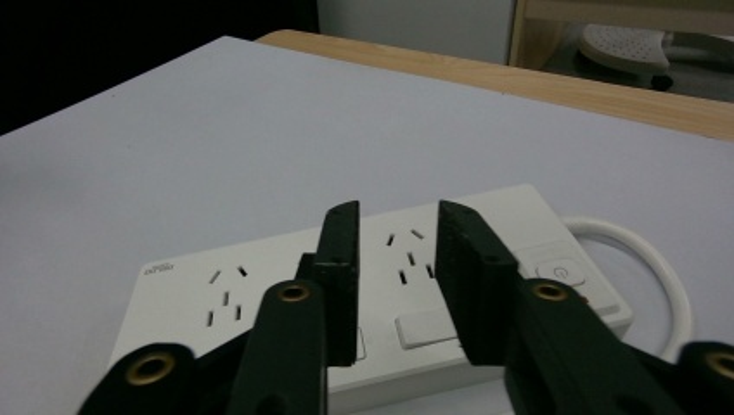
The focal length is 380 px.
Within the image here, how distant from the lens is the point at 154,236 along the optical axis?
0.24m

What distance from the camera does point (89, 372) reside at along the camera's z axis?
0.588 ft

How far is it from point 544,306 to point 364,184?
19.6cm

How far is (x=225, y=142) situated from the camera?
0.32 meters

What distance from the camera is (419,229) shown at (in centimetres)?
18.8

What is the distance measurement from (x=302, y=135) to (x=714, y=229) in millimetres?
271

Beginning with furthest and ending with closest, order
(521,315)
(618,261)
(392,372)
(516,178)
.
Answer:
(516,178), (618,261), (392,372), (521,315)

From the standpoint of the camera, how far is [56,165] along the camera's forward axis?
0.33m

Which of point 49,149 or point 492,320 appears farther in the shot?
point 49,149

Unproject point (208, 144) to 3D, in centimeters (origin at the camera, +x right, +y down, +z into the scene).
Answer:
(-13.4, -5.3, 31.9)

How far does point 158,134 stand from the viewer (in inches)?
13.50

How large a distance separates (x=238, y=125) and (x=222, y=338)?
0.23m

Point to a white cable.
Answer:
(646, 255)

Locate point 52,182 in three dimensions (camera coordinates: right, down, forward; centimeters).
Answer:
(-25.7, -2.0, 30.6)

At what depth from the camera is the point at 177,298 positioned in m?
0.17

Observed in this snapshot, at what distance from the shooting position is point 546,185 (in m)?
0.23

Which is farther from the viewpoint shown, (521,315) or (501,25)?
(501,25)

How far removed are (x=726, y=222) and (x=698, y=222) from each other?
0.042 feet

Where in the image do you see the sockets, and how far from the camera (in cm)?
[399, 211], 19.9 cm
